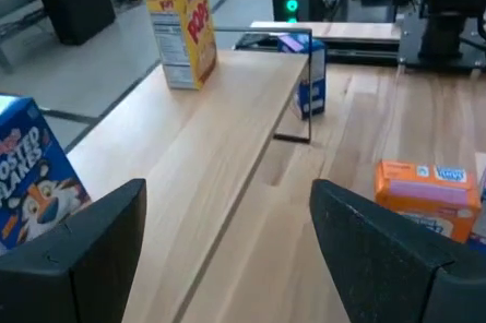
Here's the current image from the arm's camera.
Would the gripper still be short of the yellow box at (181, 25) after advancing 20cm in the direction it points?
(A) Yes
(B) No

A

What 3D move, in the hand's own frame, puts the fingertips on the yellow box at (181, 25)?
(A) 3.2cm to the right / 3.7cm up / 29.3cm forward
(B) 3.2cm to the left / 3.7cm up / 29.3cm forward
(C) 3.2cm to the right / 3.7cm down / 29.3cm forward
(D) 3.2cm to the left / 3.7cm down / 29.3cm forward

B

